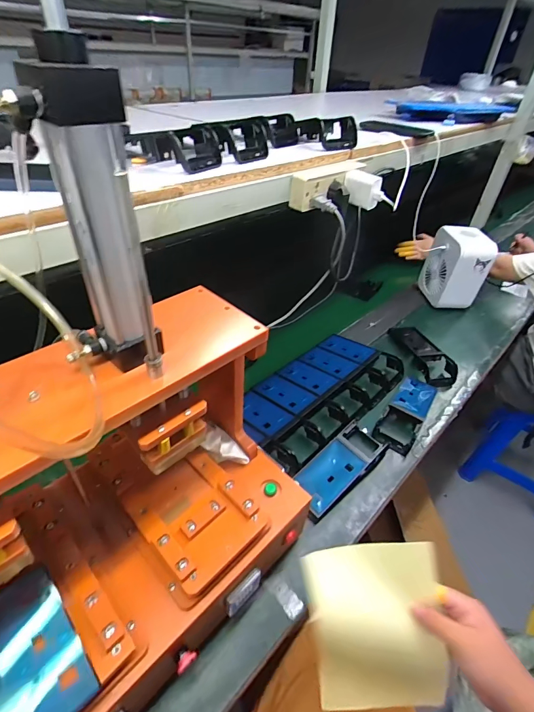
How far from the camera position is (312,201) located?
0.583 metres

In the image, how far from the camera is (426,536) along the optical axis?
1062 millimetres

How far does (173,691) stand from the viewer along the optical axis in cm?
43.3

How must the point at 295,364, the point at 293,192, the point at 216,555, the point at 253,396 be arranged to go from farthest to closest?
the point at 295,364 > the point at 253,396 > the point at 293,192 > the point at 216,555

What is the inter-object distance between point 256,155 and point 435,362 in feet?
2.185

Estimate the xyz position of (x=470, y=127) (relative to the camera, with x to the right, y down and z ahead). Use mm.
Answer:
(562, -633, 1011)

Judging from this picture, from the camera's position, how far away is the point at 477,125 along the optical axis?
1.048 meters

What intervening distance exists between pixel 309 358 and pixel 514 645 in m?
0.728

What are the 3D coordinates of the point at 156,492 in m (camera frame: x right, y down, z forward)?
(-0.139, 0.171, 0.457)

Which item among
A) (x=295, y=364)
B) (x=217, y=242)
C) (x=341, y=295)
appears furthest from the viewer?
(x=217, y=242)

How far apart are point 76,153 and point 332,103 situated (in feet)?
6.271

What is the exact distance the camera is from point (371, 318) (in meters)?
1.078

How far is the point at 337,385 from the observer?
0.805m

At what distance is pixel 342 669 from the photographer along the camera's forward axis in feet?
1.488

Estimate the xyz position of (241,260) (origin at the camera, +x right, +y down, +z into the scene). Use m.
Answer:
(-0.126, -0.469, 1.788)

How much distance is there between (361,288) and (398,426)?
51.1 centimetres

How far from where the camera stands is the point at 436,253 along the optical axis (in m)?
1.163

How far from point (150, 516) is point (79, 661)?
0.452 ft

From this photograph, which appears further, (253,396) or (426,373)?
(426,373)

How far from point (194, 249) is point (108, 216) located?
1379 mm

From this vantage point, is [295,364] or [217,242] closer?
[295,364]

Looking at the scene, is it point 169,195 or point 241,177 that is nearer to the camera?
point 169,195

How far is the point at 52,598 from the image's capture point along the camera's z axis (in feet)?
1.145
